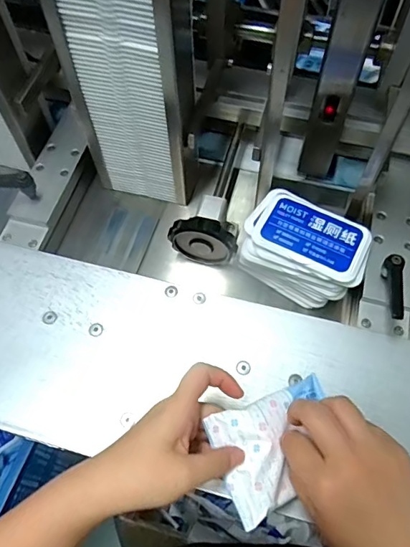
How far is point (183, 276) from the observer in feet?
1.782

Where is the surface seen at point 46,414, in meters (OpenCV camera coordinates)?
(-0.144, 0.128, 0.420)

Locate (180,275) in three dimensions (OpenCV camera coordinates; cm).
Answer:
(-2.8, 0.2, 54.3)

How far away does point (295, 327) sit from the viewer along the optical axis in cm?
45.7

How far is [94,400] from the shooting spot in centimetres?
43.2

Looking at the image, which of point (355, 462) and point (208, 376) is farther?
point (208, 376)

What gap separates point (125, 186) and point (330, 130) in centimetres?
25.4

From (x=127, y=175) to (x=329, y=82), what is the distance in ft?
0.816

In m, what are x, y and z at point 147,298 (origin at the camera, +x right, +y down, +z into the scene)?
(-0.060, 0.026, 0.474)

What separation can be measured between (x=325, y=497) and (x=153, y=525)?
708mm

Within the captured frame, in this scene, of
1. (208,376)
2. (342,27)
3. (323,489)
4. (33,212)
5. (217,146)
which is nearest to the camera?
(323,489)

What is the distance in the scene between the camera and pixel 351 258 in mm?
456

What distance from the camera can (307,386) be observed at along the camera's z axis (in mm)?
408

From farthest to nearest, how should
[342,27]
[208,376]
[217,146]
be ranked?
[217,146]
[342,27]
[208,376]

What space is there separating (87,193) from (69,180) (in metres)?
0.043

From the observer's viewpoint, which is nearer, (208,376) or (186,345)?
(208,376)

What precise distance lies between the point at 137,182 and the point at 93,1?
0.729ft

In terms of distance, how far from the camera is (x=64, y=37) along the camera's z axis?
41.0 cm

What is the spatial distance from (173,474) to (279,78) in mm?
317

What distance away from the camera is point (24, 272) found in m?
0.488

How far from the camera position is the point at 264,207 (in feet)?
1.602

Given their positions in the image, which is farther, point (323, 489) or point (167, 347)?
point (167, 347)

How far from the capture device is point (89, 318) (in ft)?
1.521
